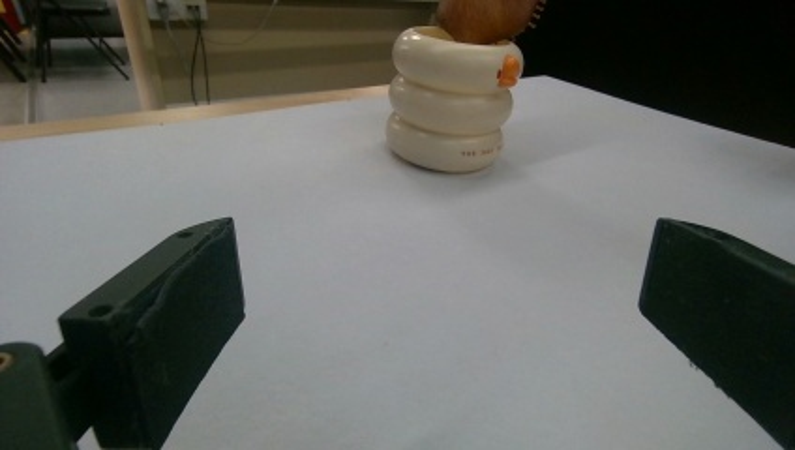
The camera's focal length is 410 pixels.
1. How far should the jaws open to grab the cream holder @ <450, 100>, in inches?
Close to 3.8 in.
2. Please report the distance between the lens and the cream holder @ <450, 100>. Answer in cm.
30.4 cm or so.
